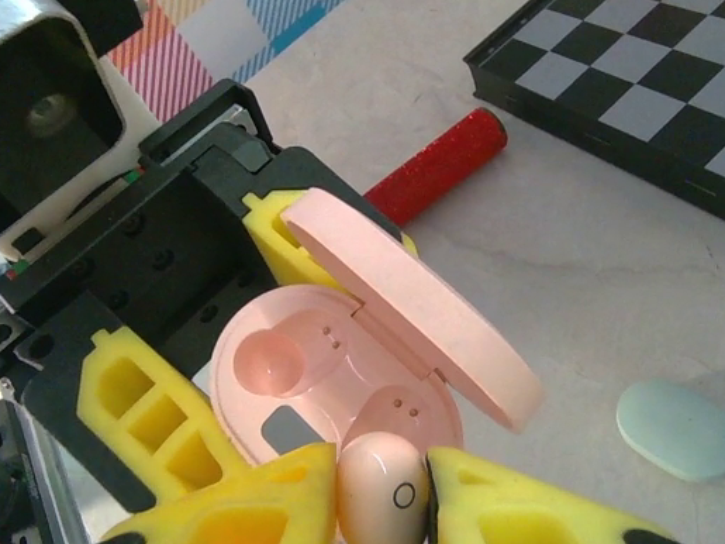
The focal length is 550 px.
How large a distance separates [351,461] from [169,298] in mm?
93

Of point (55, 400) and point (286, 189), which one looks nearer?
point (55, 400)

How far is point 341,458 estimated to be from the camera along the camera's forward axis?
9.0 centimetres

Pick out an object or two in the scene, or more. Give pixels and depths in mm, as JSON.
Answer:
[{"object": "red stick", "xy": [445, 159], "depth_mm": 429}, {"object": "lid", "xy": [424, 322], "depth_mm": 82}]

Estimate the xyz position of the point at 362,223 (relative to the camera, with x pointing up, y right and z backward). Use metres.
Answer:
(0.008, 0.000, -0.090)

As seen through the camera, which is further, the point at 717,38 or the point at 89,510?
the point at 89,510

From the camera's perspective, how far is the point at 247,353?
0.395 ft

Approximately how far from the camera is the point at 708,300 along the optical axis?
0.33 metres

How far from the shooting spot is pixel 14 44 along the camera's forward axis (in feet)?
0.27

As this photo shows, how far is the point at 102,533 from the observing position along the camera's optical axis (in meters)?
0.41

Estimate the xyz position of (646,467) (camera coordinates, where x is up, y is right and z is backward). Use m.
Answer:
(-0.107, 0.156, -0.299)

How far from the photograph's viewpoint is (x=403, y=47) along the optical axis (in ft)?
1.90

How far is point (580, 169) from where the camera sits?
41.6cm

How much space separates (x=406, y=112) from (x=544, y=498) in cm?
48.8

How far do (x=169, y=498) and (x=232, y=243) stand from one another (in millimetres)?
74

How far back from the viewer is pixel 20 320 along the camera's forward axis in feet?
0.44

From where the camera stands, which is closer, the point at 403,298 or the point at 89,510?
the point at 403,298
